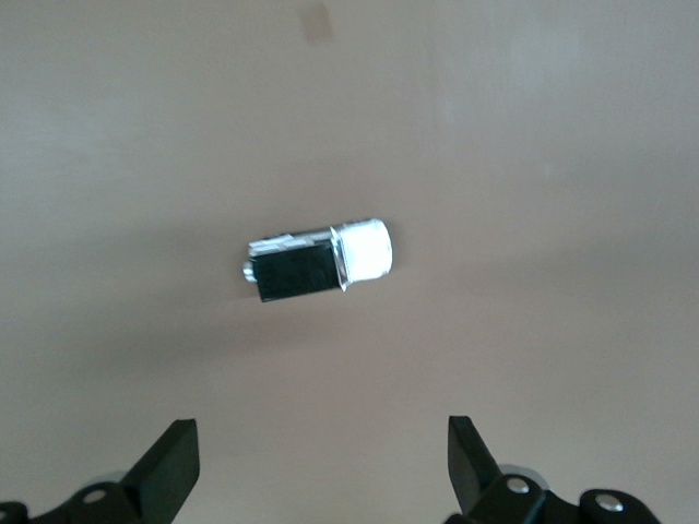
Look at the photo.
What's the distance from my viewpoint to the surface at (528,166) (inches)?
About 15.1 in from the camera.
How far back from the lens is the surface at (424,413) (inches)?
Somewhere near 18.1 in.
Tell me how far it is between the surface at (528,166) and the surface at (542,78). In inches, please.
2.9 in or so.
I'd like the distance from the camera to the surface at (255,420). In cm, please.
Looks like 45.2 cm.
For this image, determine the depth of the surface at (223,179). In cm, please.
37.5 cm, roughly.
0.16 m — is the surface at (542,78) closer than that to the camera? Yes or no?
no
